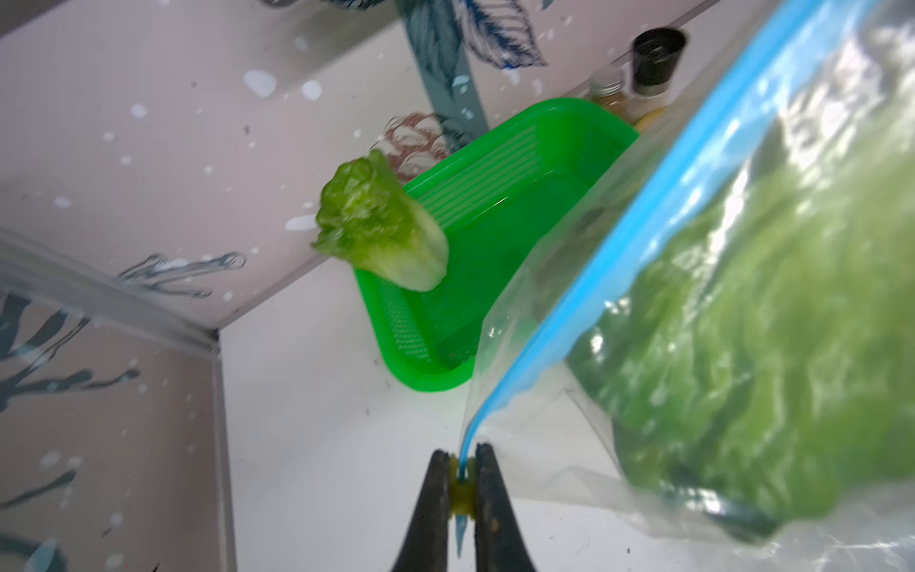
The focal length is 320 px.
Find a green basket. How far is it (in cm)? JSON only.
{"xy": [495, 237], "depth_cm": 48.1}
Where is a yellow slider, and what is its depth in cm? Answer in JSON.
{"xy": [463, 490], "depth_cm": 8.3}
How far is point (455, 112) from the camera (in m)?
0.562
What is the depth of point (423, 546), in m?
0.062
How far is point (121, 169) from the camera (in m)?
0.397
